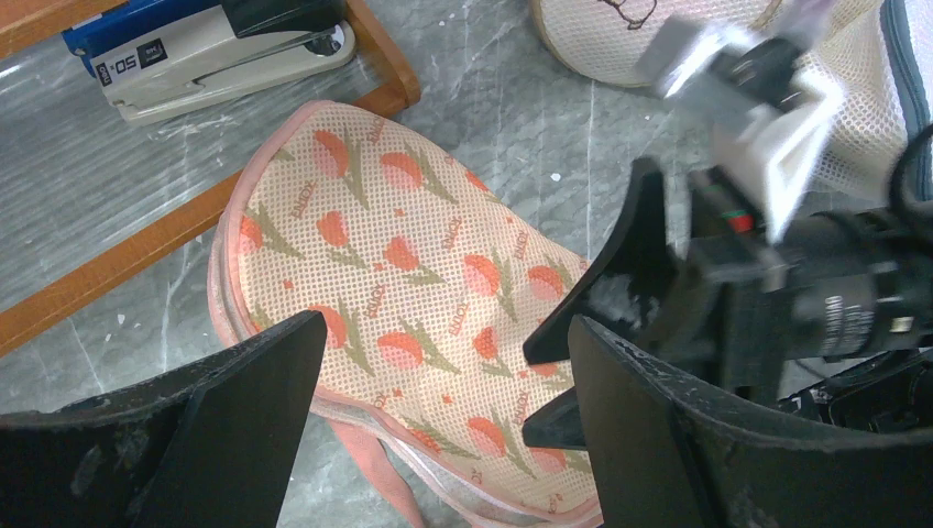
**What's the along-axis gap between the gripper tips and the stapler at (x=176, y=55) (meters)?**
Approximately 0.177 m.

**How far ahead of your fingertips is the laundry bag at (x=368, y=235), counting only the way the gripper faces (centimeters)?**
Approximately 12.1 cm.

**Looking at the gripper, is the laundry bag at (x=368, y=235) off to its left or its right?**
Left.

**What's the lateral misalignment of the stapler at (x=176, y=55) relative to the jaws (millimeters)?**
Left 158 mm.

